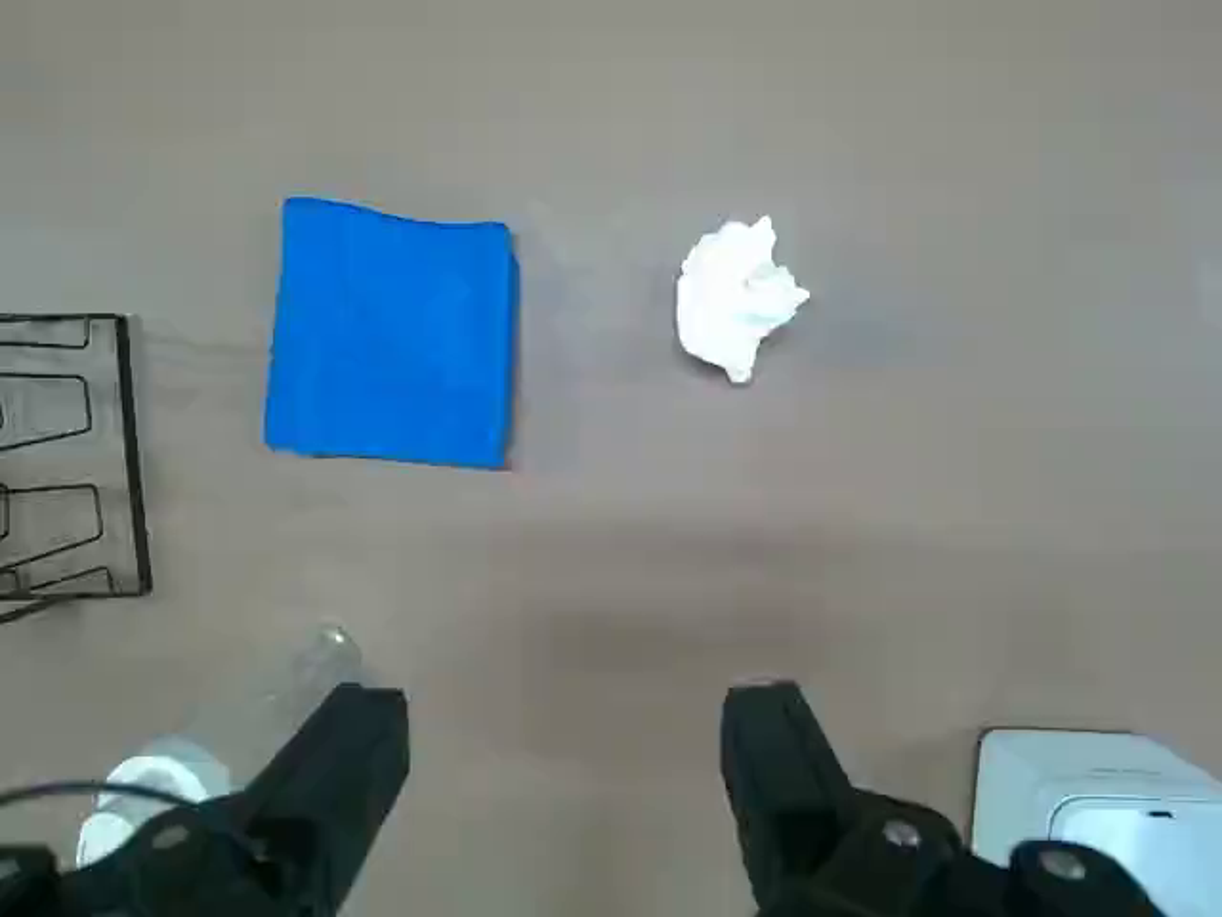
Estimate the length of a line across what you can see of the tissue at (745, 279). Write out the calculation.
Real size ≈ 10.9 cm
Opposite edges: (691, 355), (776, 237)
Apparent size = √((776 − 691)² + (355 − 237)²) = 145 px
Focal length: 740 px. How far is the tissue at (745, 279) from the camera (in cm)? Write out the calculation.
Depth = focal length × real size / apparent size = 740 × 10.9 / 145 = 55.6 cm
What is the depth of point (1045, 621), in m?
0.589
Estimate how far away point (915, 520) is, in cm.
58.3
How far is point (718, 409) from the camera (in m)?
0.578
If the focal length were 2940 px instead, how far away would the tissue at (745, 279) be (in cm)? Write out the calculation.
Depth = focal length × real size / apparent size = 2940 × 10.9 / 145 = 221.0 cm
